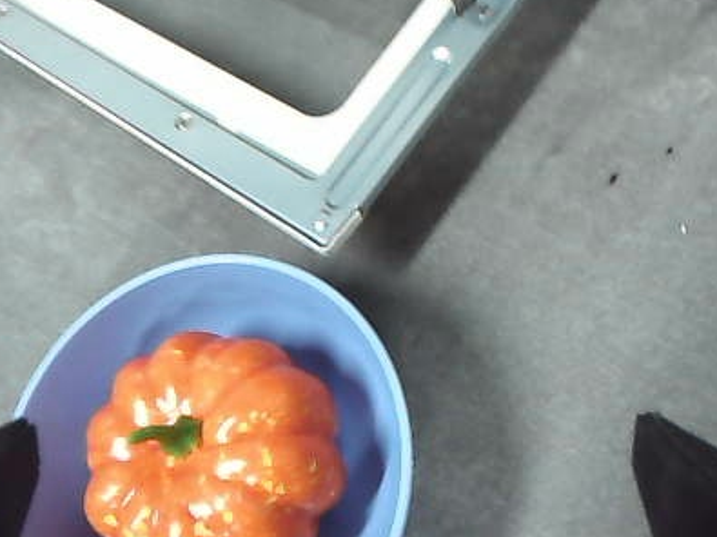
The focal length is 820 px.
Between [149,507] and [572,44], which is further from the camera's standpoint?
[572,44]

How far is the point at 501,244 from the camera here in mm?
307

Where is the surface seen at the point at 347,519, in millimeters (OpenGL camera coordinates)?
(-4, -85, -278)

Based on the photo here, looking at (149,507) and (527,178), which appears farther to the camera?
(527,178)

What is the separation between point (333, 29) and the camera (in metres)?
0.36

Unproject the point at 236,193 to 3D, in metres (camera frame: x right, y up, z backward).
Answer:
(-0.045, 0.028, -0.297)

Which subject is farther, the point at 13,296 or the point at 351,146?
the point at 13,296

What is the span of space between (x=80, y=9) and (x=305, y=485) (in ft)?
0.78

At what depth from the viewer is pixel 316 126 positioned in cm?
29.9

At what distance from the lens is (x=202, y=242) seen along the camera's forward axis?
34.3cm

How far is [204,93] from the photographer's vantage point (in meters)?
0.32

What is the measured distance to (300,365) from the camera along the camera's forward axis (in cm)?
30.0

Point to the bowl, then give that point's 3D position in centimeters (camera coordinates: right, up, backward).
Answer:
(356, 410), at (-0.1, -5.0, -28.8)

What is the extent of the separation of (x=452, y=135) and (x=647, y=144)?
7.3 cm

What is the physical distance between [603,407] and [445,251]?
0.08m

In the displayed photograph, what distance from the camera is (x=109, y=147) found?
374mm

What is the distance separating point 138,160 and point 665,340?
23.2 cm

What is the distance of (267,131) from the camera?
1.000 feet
